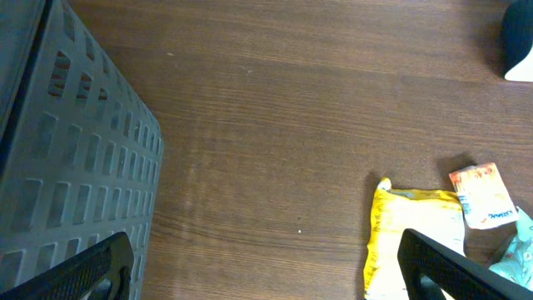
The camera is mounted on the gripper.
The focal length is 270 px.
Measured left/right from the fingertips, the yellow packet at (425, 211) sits 20.1 centimeters right.
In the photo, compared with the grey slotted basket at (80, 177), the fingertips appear lower.
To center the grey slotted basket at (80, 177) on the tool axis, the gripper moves 13.2 centimeters left and 2.9 centimeters down.
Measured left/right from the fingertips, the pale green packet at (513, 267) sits 29.8 centimeters right.
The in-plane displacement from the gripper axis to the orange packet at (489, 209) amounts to 28.0 centimeters right and 14.3 centimeters down.
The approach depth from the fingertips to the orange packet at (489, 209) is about 20.1 centimeters.
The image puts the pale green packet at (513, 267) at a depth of 32.5 centimeters.
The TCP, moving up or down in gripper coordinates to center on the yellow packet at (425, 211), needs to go 14.8 centimeters down.
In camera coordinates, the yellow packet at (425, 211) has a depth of 34.2 centimeters.
